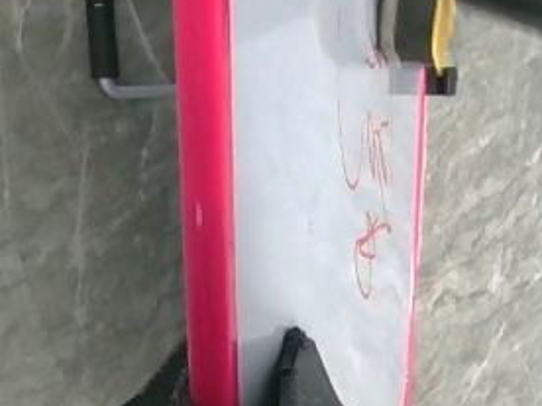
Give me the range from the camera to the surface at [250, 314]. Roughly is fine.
Maybe 0.12 m.
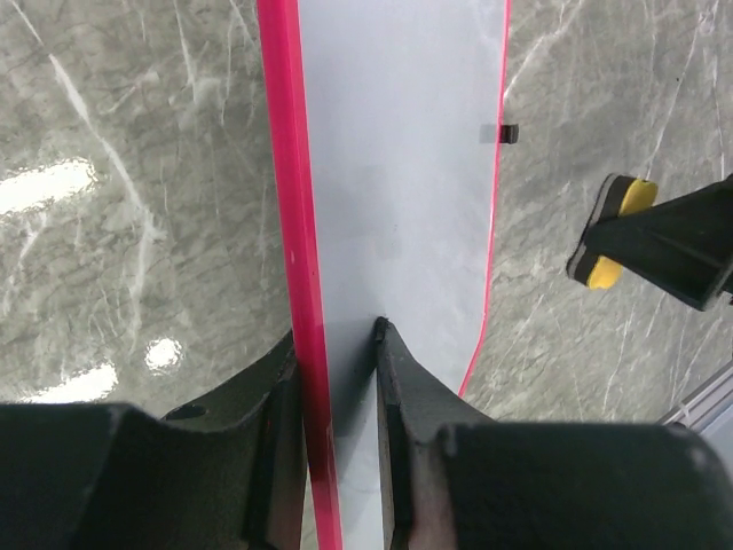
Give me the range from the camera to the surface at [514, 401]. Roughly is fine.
Maybe 0.44 m.
